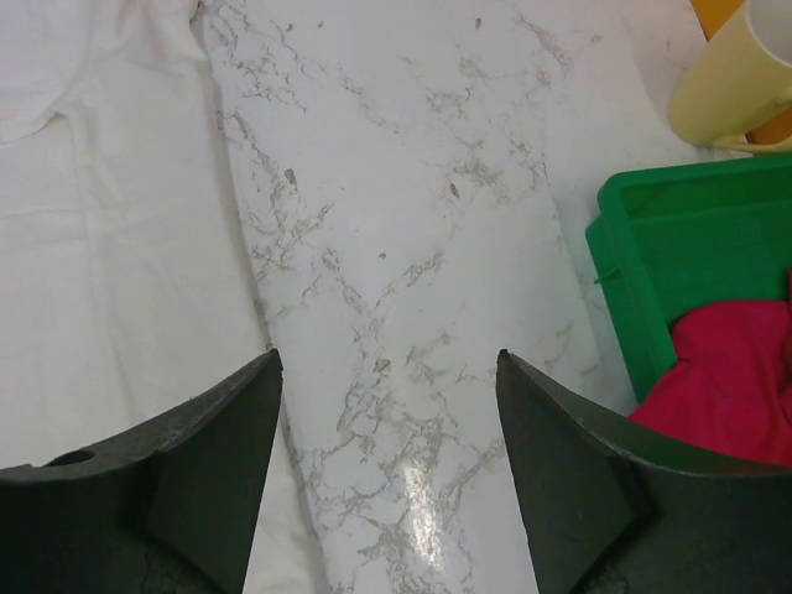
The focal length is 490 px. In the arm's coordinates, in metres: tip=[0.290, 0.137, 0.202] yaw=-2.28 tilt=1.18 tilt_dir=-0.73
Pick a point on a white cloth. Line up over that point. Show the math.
White cloth: pixel (128, 312)
Spot straight below the gripper: (370, 416)
Error right in the picture ~ -0.167 m
Error up in the picture ~ 0.067 m
Picture right, in the arm's axes = (cos(yaw), sin(yaw)) = (cos(-2.28), sin(-2.28)) = (-0.651, -0.759)
Picture up, in the arm's axes = (-sin(yaw), cos(yaw)) = (0.759, -0.651)
Move = error right * picture right + error up * picture up = -0.167 * (-0.651, -0.759) + 0.067 * (0.759, -0.651) = (0.160, 0.083) m
New position = tip + move = (0.290, 0.137) + (0.160, 0.083) = (0.450, 0.220) m
Length of the move = sqrt(0.160**2 + 0.083**2) = 0.180 m
Lined up before the move (within 0.02 m)? 0.180 >= 0.02, so no
